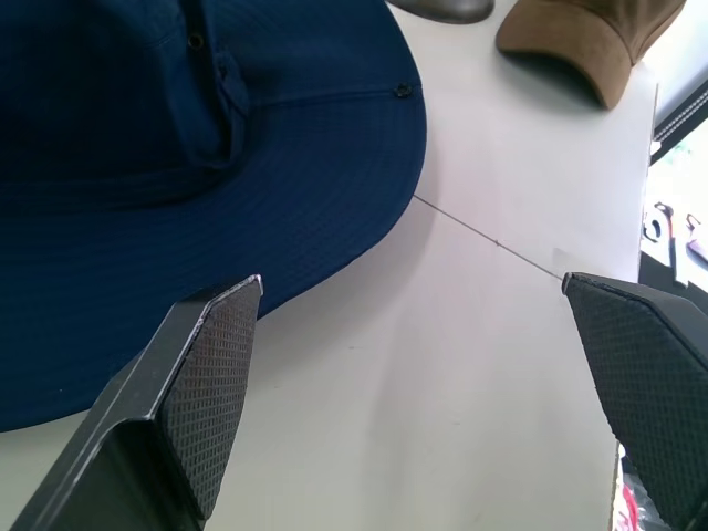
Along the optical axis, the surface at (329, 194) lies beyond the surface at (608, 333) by 13cm.
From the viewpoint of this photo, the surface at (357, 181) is 22cm away.
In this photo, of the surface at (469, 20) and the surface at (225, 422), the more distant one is the surface at (469, 20).
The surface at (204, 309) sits 7cm from the camera.
